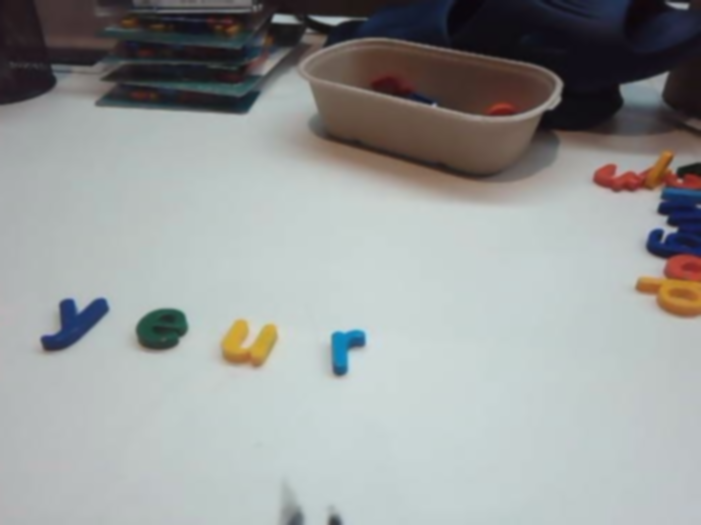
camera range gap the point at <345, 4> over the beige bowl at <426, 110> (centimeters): 27
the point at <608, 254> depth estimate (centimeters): 36
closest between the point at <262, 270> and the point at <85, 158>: point at <262, 270>
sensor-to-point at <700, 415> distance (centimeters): 26
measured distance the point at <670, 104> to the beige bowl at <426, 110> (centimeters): 26
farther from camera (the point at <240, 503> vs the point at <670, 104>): point at <670, 104>
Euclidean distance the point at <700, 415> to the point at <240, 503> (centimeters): 19
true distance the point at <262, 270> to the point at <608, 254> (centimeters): 20
